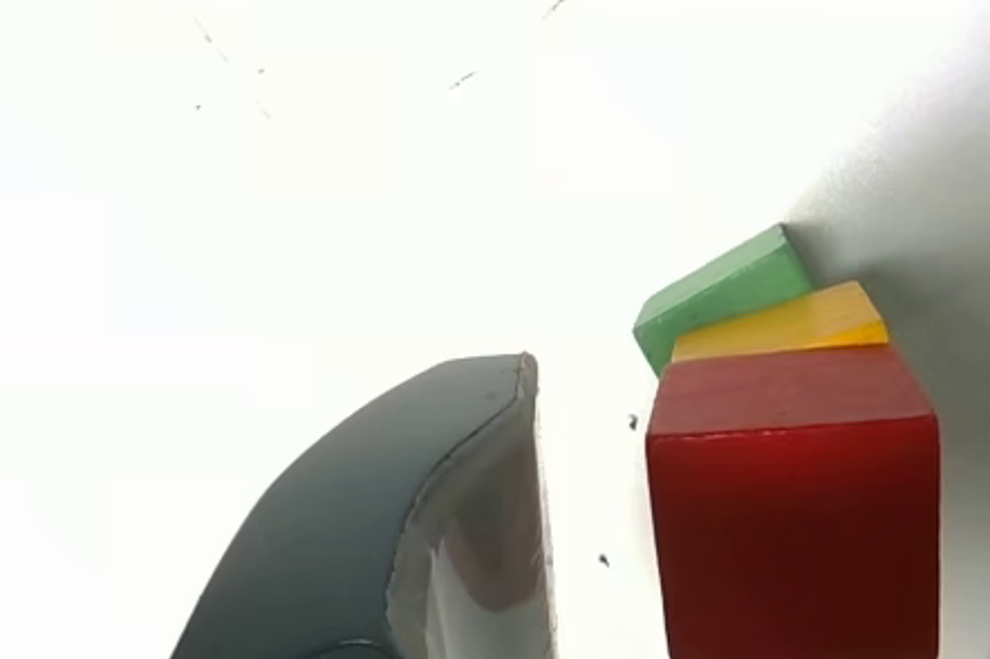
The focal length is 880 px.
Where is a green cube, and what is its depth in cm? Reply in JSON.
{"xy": [762, 274], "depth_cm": 19.3}
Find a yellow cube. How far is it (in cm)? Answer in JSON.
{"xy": [836, 314], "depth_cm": 17.1}
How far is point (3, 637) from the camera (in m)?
0.342
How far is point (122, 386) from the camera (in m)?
0.287
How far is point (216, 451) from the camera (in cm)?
28.8
